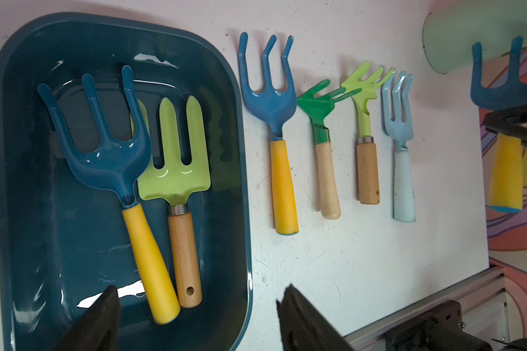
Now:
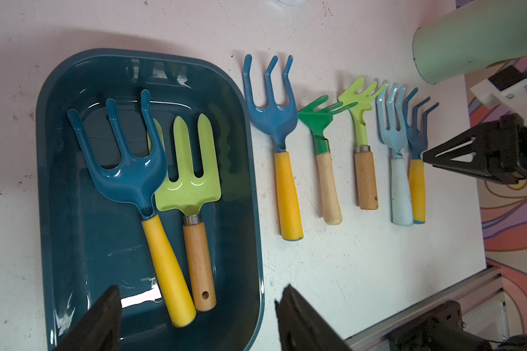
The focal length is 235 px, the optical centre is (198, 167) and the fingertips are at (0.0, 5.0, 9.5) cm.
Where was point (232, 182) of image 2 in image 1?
[223, 171]
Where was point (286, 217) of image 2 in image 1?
[280, 209]
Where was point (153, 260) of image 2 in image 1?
[134, 252]
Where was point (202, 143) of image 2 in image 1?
[191, 128]
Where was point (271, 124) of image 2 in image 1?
[267, 110]
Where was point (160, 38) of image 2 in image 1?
[147, 11]
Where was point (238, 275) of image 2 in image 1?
[226, 270]
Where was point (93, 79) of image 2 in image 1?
[67, 50]
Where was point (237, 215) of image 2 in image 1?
[226, 206]
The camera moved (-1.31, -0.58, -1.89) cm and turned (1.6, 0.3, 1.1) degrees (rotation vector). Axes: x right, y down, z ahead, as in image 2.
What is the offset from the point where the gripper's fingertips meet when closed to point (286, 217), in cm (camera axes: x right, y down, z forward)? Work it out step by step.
In image 1: (280, 209)
Lens distortion: small
With the camera's turn undone = (280, 209) rotated by (-1.6, -0.3, -1.1) degrees = (280, 214)
Disparity in x = 280 - 286 = -6 px, too small to triangulate
Estimated depth ≈ 28.5 cm
Right of the camera ≈ 10.7 cm
Down from the camera ≈ 5.6 cm
Offset = (right, down, depth) - fingertips = (10.7, 5.6, 28.5) - (0.0, 5.0, 9.5) = (10.7, 0.6, 19.0) cm
Between the fingers? no
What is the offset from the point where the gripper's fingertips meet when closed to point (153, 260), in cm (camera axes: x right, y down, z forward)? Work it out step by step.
In image 1: (134, 252)
Lens distortion: small
With the camera's turn undone = (134, 252) rotated by (-1.6, -0.3, -1.1) degrees = (134, 261)
Disparity in x = 134 - 153 = -19 px
Pixels from centre = 134 - 198 = -64 px
Depth = (focal length * move right - pixels from centre * move ahead) / disparity = (235 * (-1.31) - (-64) * (-1.89)) / (-19) = (-307.85 - 120.96) / (-19) = -428.81 / (-19) = 22.6 cm
Right of the camera ≈ -4.3 cm
Down from the camera ≈ 8.4 cm
Offset = (right, down, depth) - fingertips = (-4.3, 8.4, 22.6) - (0.0, 5.0, 9.5) = (-4.3, 3.4, 13.1) cm
Between the fingers? no
